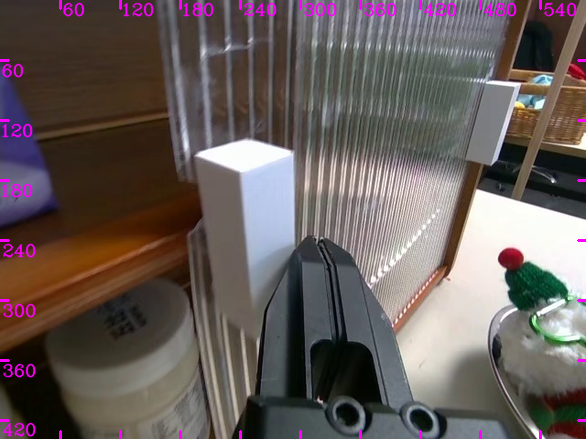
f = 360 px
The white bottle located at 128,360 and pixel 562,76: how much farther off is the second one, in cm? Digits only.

63.6

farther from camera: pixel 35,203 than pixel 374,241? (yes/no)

No.

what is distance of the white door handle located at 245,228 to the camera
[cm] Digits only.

8.3

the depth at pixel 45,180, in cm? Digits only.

13.0

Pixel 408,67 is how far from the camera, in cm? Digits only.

15.1

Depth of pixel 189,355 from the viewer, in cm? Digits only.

16.6

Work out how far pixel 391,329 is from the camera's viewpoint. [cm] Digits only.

7.3

